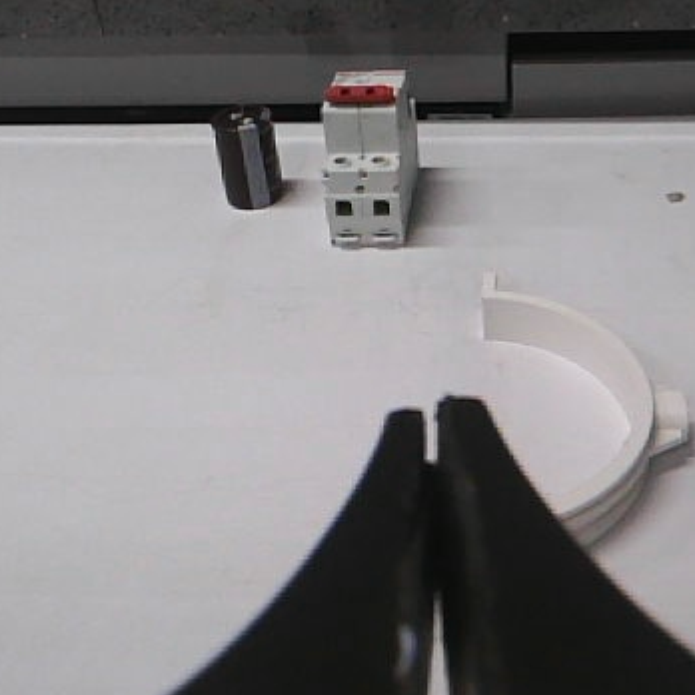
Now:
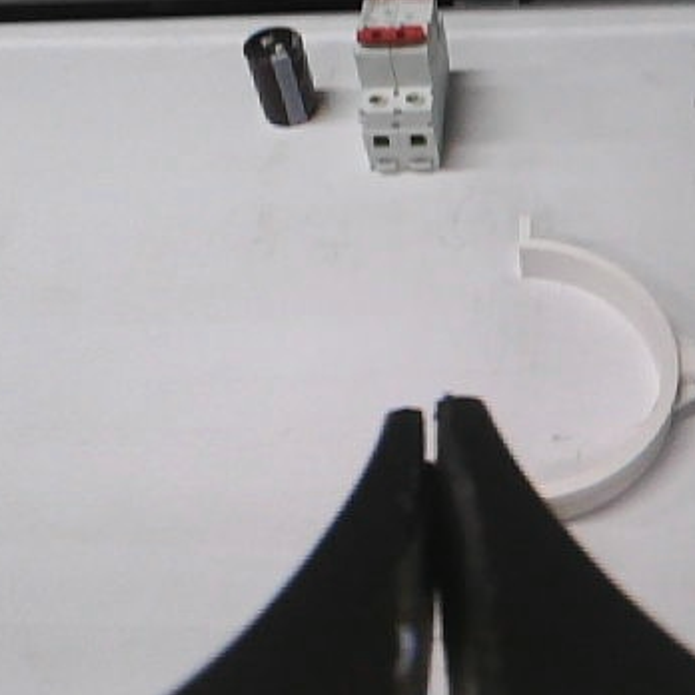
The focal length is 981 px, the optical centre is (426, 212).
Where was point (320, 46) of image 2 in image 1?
[290, 146]
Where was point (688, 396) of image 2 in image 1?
[664, 441]
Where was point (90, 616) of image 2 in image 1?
out of view
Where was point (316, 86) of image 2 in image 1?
[283, 177]
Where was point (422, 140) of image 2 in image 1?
[386, 208]
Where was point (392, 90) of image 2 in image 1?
[358, 155]
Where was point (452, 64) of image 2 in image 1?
[421, 158]
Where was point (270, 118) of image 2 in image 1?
[232, 199]
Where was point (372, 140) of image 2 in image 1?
[334, 206]
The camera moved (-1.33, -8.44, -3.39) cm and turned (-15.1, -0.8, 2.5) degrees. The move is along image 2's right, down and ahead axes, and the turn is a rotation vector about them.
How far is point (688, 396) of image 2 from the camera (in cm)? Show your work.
In image 1: (664, 441)
Lens distortion: small
Corrected for the turn = (664, 441) rotated by (15.1, 0.8, -2.5) degrees = (677, 168)
Parallax in y = 168 - 396 = -228 px
Pixels from centre = 168 - 212 = -44 px
Depth = (focal length * move down - pixels from centre * move ahead) / parallax = (981 * (-8.44) - (-44) * (-3.39)) / (-228) = (-8279.64 - 149.16) / (-228) = -8428.8 / (-228) = 37.0 cm
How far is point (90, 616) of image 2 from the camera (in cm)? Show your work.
In image 1: out of view, so can't triangulate
Estimated depth ≈ 35.2 cm
